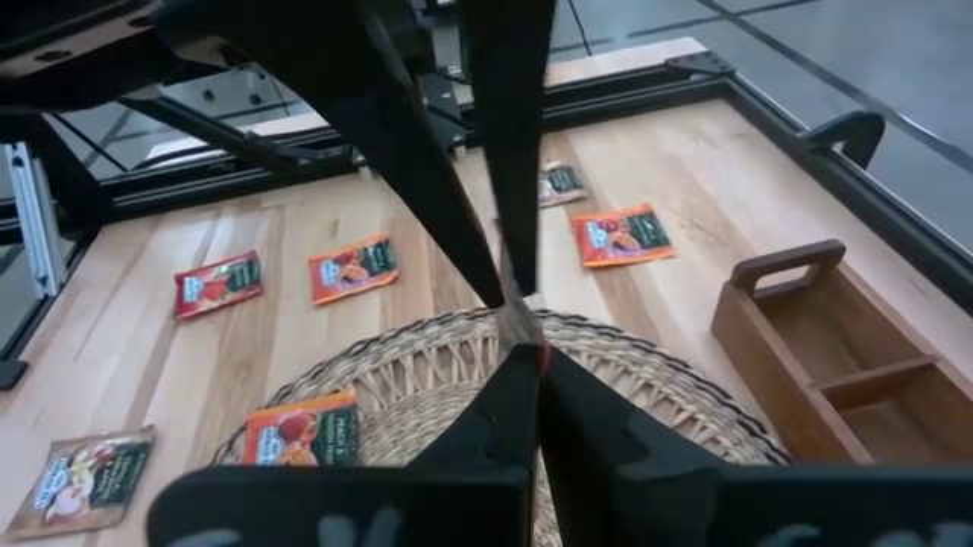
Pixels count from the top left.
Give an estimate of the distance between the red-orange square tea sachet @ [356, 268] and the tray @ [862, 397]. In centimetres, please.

approximately 37.1cm

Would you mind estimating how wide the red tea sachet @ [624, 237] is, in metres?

approximately 0.075m

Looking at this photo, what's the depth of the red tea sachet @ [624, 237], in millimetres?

approximately 415mm

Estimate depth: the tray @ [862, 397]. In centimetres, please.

approximately 27.5cm

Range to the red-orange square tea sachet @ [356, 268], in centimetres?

approximately 43.5cm

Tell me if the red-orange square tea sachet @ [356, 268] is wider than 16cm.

no

